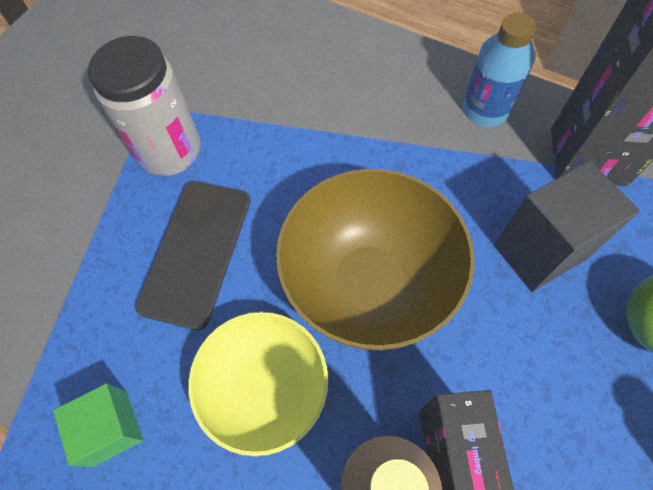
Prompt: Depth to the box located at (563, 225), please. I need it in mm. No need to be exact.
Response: 406 millimetres.

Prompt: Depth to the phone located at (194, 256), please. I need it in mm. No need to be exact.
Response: 499 millimetres.

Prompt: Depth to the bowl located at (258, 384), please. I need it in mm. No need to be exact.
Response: 451 millimetres.

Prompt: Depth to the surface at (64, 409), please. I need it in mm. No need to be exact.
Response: 404 millimetres.

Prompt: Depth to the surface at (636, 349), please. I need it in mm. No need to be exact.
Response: 462 millimetres.

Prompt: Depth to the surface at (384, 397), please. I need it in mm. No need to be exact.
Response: 449 millimetres.

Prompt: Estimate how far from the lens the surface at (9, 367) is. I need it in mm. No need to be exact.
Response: 467 millimetres.

